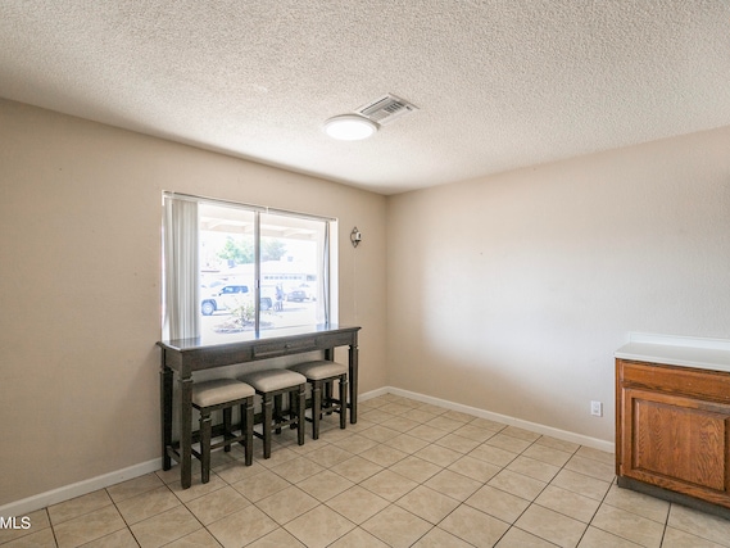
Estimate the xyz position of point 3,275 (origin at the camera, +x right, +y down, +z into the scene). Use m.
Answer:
(-2.10, 0.01, 2.11)

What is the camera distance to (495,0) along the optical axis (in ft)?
4.80

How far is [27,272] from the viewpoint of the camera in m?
2.19

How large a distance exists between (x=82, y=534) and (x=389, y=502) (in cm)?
172

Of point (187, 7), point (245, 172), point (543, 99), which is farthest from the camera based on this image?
point (245, 172)

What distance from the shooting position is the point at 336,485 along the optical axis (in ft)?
8.35

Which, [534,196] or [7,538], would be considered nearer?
[7,538]

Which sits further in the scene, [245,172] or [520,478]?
[245,172]

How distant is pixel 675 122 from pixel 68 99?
384 cm

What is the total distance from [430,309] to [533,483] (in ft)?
6.64

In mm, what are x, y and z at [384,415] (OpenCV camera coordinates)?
(190, 1457, 3920)

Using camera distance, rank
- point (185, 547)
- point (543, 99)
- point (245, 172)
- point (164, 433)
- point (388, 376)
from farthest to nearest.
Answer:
1. point (388, 376)
2. point (245, 172)
3. point (164, 433)
4. point (543, 99)
5. point (185, 547)

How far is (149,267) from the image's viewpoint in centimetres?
270

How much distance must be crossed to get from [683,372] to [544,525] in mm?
1238

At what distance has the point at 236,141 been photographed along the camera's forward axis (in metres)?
2.85

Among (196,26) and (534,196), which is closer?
(196,26)

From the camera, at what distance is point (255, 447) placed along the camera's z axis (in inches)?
122

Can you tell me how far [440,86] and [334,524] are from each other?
251cm

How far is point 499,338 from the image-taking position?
3785 millimetres

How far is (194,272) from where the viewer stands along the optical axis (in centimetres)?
299

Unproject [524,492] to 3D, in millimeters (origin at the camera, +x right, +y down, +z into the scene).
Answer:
(1030, 1421, 2515)

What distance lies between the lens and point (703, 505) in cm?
232

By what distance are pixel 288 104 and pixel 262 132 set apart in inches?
19.7
